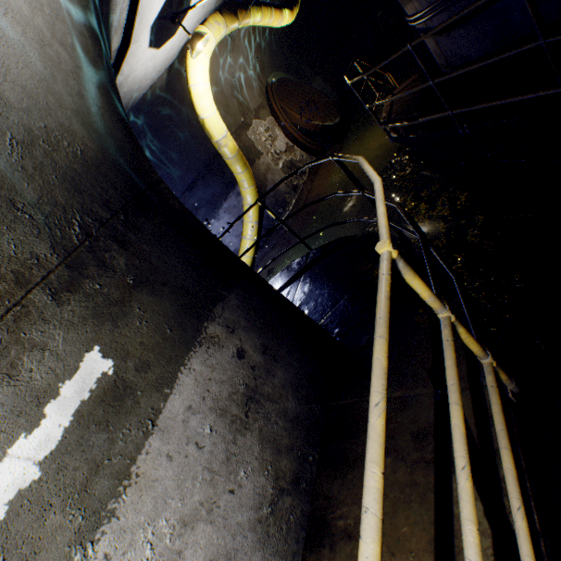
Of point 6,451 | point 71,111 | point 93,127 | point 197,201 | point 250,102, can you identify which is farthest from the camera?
point 250,102

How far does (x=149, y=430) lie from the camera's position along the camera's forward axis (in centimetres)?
166

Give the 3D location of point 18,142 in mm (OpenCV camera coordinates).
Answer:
(-1310, -692, 1496)

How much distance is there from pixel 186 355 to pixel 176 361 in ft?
0.26

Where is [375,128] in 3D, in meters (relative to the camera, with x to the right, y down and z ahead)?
(3.22, -5.16, 9.99)

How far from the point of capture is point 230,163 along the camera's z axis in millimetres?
6764

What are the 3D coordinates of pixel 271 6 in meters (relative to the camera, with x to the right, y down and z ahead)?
(-0.20, -6.31, 6.83)

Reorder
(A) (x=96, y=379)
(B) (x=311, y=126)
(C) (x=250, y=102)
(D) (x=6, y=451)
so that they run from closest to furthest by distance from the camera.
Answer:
(D) (x=6, y=451)
(A) (x=96, y=379)
(C) (x=250, y=102)
(B) (x=311, y=126)

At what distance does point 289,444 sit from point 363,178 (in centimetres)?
739

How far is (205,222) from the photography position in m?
8.10

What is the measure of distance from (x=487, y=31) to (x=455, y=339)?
4.52 meters

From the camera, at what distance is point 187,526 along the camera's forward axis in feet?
5.34

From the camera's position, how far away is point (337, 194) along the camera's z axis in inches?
143

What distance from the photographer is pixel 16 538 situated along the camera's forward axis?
3.97 ft

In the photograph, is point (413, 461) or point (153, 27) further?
point (153, 27)

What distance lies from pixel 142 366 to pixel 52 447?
52 cm

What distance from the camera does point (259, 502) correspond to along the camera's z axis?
1.94 meters

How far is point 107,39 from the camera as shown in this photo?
8.61 ft

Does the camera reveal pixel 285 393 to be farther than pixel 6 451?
Yes

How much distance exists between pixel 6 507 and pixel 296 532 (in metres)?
1.68

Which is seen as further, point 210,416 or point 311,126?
point 311,126

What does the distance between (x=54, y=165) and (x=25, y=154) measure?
133 millimetres

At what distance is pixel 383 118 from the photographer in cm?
662
